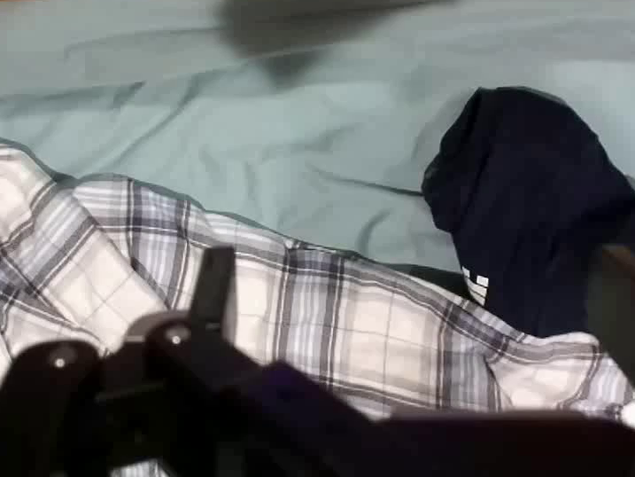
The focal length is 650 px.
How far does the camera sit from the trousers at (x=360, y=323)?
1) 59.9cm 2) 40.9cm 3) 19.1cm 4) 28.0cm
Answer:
1
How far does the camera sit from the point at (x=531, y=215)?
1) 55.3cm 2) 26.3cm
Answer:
1
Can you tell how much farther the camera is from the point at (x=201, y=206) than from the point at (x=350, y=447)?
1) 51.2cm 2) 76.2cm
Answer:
1
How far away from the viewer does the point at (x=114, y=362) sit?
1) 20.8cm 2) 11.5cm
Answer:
2
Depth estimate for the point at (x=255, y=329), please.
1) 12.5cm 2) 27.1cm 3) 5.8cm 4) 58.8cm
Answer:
4
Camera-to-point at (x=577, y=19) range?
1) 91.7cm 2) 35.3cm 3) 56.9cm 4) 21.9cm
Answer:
3
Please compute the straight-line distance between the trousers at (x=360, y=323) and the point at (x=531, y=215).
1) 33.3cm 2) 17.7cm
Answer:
2
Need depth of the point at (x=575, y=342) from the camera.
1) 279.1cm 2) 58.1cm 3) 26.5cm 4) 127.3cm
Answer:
2
